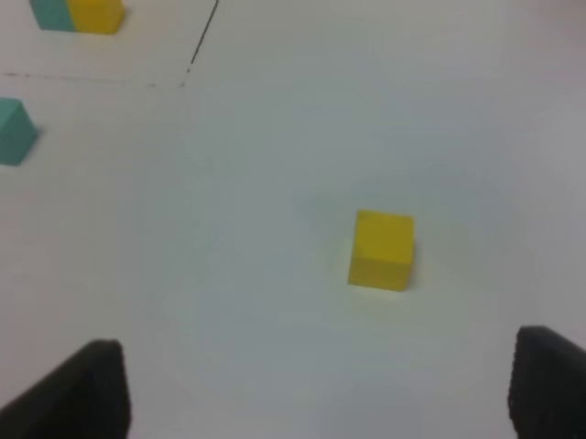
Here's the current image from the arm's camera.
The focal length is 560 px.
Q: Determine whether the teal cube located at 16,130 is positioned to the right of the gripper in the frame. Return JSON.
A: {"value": false}
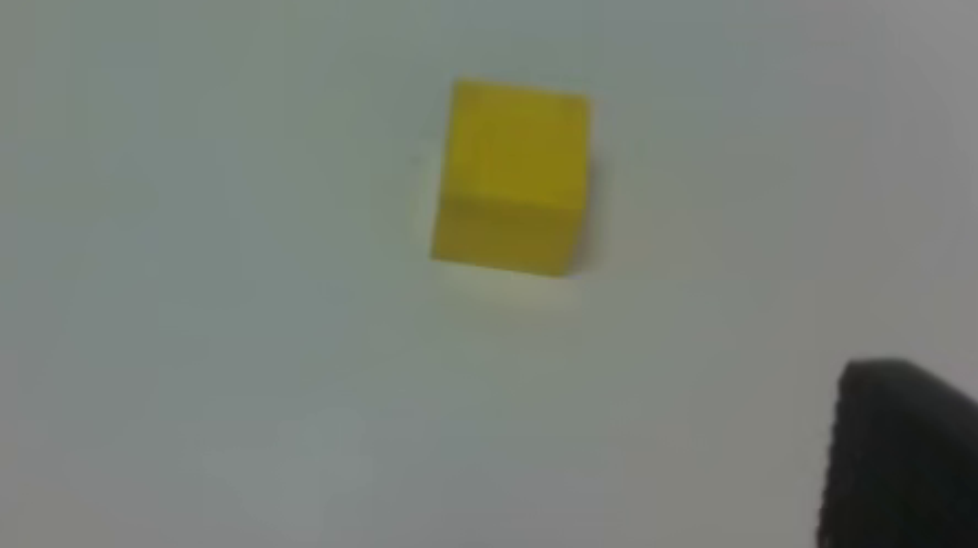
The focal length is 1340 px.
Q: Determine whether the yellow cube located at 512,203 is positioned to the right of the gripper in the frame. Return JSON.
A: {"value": true}
